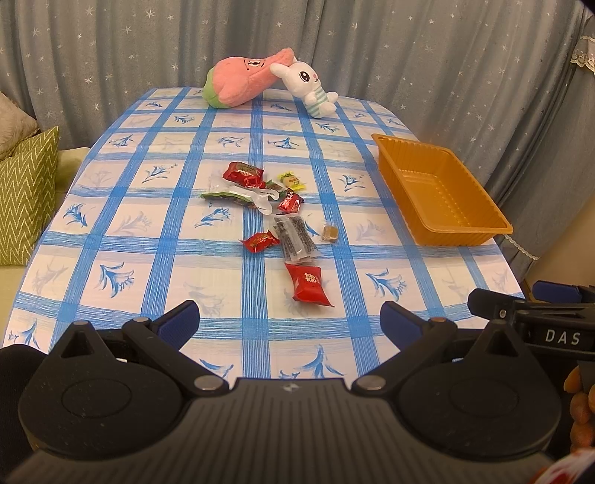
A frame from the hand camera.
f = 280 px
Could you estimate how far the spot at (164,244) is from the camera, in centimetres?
About 34.4 centimetres.
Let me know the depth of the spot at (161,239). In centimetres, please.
About 34.8 centimetres.
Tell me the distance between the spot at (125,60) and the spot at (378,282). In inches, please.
About 39.1 inches.
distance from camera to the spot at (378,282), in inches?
About 13.8 inches.
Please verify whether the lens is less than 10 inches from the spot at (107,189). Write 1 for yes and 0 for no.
0
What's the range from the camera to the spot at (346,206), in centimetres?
About 44.9 centimetres.
